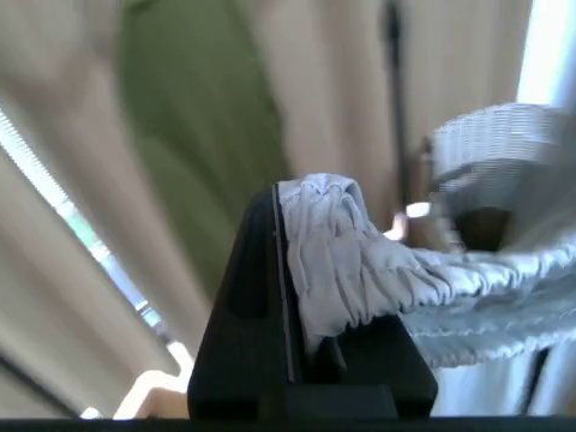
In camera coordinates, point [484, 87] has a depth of 46.1 inches.
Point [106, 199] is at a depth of 28.4 inches.
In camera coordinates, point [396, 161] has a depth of 43.8 inches.
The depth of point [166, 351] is 40.2 inches.
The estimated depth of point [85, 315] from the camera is 32.2 inches.
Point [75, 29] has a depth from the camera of 22.0 inches.
